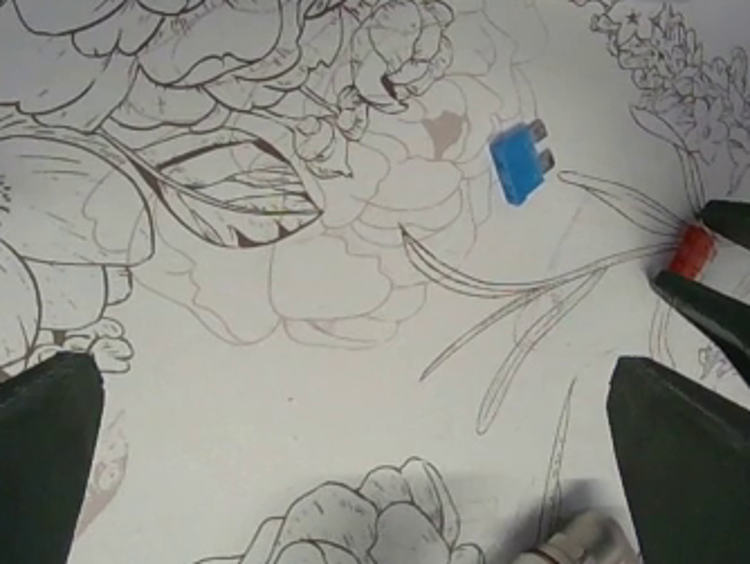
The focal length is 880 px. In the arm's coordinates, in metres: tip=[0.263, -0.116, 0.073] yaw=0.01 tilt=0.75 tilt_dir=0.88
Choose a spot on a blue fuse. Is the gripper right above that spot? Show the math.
Blue fuse: at (524, 167)
Spot straight below the gripper: (183, 260)
Error right in the picture ≈ 0.100 m
Error up in the picture ≈ 0.011 m
Picture right, in the arm's axes = (cos(yaw), sin(yaw)) = (cos(0.01), sin(0.01)) = (1.000, 0.010)
Picture up, in the arm's axes = (-sin(yaw), cos(yaw)) = (-0.010, 1.000)
Move = error right × picture right + error up × picture up = 0.100 × (1.000, 0.010) + 0.011 × (-0.010, 1.000) = (0.100, 0.012) m
Target = tip + move = (0.263, -0.116) + (0.100, 0.012) = (0.363, -0.104) m
Length of the move = √(0.100² + 0.012²) = 0.101 m
Lined up (within 0.02 m)? 0.101 ≥ 0.02, so no
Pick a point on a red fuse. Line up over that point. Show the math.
Red fuse: at (692, 257)
Spot straight below the gripper: (183, 260)
Error right in the picture ≈ 0.177 m
Error up in the picture ≈ -0.028 m
Picture right, in the arm's axes = (cos(yaw), sin(yaw)) = (cos(0.01), sin(0.01)) = (1.000, 0.010)
Picture up, in the arm's axes = (-sin(yaw), cos(yaw)) = (-0.010, 1.000)
Move = error right × picture right + error up × picture up = 0.177 × (1.000, 0.010) + (-0.028) × (-0.010, 1.000) = (0.177, -0.026) m
Target = tip + move = (0.263, -0.116) + (0.177, -0.026) = (0.440, -0.142) m
Length of the move = √(0.177² + (-0.026)²) = 0.179 m
Lined up before the move (within 0.02 m)? 0.179 ≥ 0.02, so no
